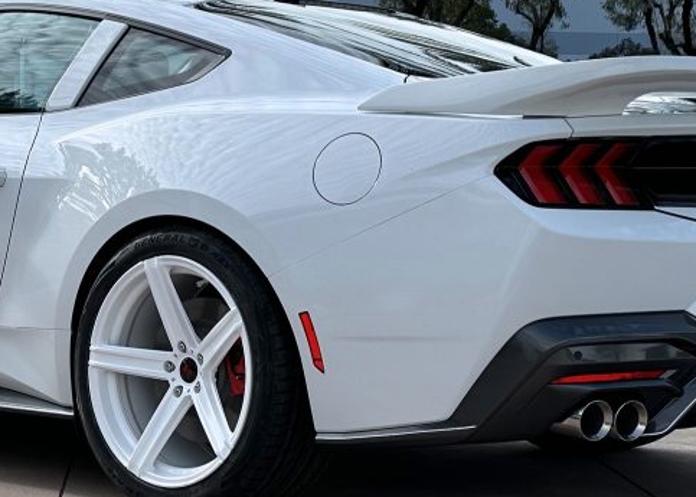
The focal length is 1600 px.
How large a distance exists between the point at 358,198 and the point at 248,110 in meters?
0.48

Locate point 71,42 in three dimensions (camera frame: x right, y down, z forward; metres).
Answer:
(-0.83, -0.62, 4.75)

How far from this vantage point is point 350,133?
155 inches

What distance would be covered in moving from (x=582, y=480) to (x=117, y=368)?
1.65 metres

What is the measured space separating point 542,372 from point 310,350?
0.58 meters

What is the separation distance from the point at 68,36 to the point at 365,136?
1280 mm

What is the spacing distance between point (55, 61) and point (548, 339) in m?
1.85

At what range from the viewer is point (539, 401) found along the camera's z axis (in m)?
3.77

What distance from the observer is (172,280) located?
4249 millimetres

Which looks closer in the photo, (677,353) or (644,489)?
(677,353)

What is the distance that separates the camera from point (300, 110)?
4083mm

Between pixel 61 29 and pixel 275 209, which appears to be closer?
pixel 275 209

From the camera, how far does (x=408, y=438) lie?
12.8 feet

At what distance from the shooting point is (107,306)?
4310 mm

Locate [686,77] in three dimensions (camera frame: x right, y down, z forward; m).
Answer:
(0.79, -0.40, 3.80)

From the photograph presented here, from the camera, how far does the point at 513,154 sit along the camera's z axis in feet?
12.3

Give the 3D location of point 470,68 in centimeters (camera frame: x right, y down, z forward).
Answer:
(34, -50, 448)

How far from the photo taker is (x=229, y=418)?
167 inches

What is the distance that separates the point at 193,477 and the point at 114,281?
563mm

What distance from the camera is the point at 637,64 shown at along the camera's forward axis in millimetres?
3696

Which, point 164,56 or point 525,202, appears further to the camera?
point 164,56
